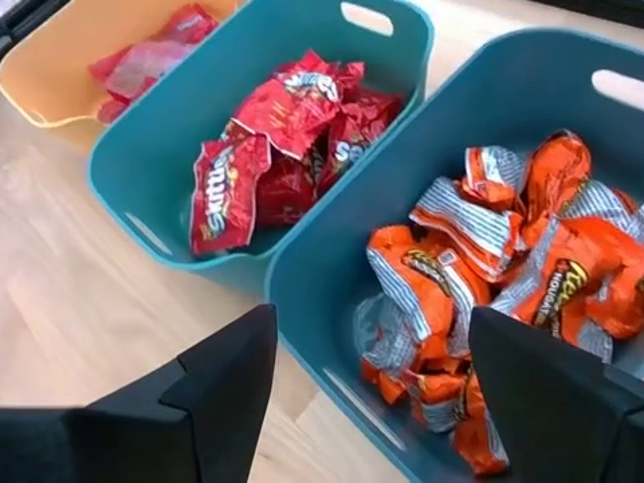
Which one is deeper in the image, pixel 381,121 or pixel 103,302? pixel 103,302
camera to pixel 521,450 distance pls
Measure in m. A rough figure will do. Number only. 0.08
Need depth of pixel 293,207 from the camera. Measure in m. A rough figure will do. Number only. 0.28
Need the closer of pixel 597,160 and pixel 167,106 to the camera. pixel 597,160
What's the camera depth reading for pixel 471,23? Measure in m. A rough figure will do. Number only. 0.34
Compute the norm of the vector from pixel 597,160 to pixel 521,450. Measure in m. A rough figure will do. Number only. 0.22
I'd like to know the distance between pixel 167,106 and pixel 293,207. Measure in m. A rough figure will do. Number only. 0.11
